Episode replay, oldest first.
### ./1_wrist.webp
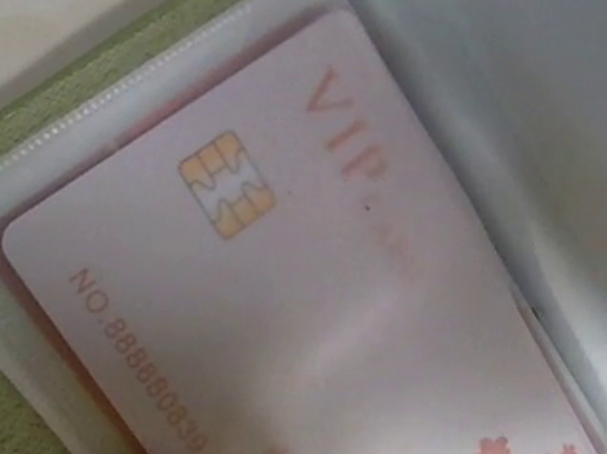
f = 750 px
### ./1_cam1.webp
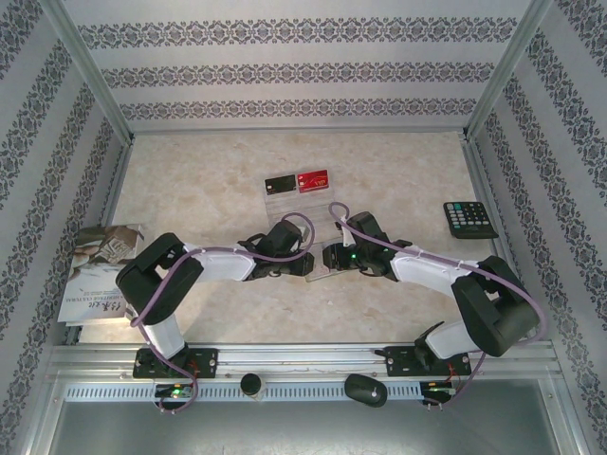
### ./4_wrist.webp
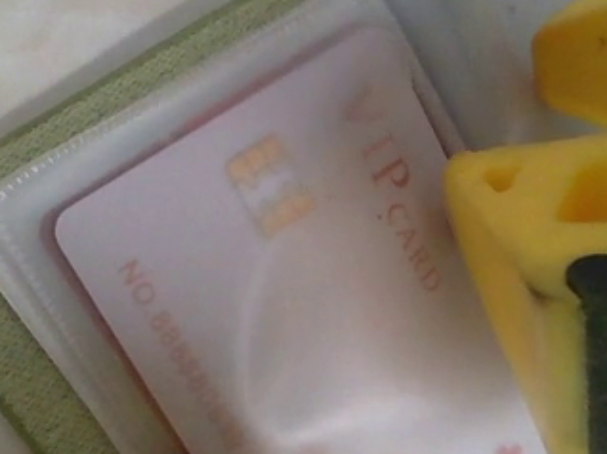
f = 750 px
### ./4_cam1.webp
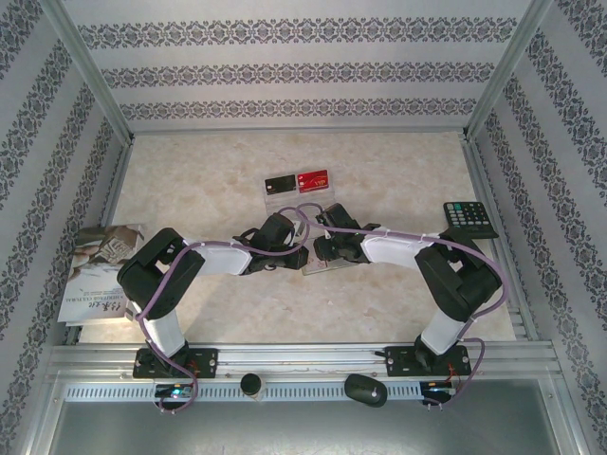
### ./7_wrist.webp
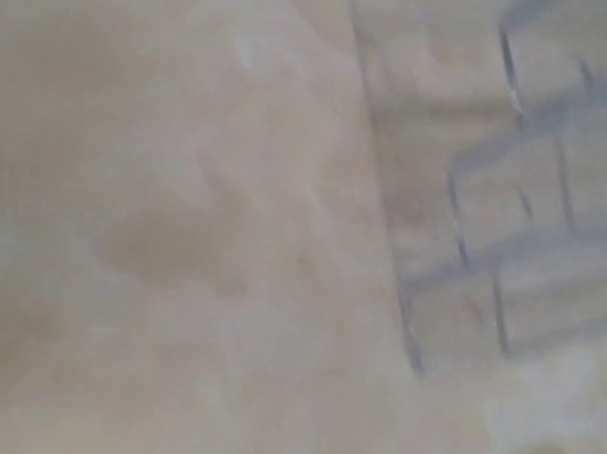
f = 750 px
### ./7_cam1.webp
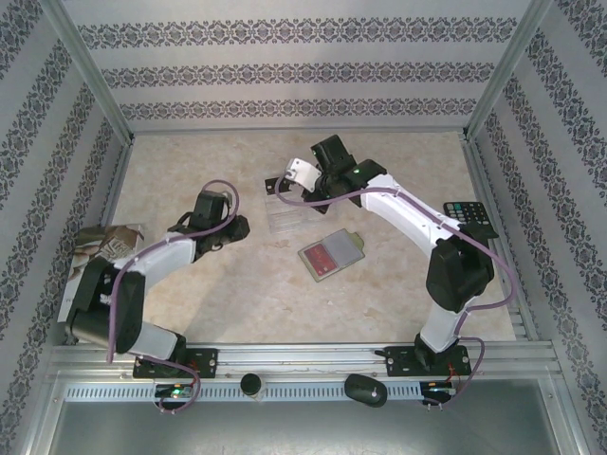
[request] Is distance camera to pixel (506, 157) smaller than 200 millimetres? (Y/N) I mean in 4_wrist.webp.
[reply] Y
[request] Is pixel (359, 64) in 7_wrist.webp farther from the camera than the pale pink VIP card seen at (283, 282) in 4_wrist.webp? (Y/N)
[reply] Y
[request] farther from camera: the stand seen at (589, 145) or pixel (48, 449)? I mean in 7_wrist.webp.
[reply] stand seen at (589, 145)
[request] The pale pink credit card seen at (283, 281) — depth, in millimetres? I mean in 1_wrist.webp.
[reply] 96
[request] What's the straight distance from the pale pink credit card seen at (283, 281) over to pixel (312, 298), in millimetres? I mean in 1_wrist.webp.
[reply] 5
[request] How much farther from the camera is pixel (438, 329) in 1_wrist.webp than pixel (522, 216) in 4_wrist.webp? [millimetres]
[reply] 24
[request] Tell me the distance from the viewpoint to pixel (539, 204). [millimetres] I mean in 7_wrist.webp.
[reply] 212
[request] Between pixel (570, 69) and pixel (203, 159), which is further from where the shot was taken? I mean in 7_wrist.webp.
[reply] pixel (570, 69)
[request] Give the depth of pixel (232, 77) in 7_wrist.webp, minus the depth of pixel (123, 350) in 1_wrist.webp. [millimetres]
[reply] 83
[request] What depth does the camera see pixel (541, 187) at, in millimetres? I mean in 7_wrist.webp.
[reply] 212
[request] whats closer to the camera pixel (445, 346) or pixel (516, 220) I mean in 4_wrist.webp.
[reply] pixel (516, 220)
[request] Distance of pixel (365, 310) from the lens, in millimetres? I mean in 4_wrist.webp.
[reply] 103
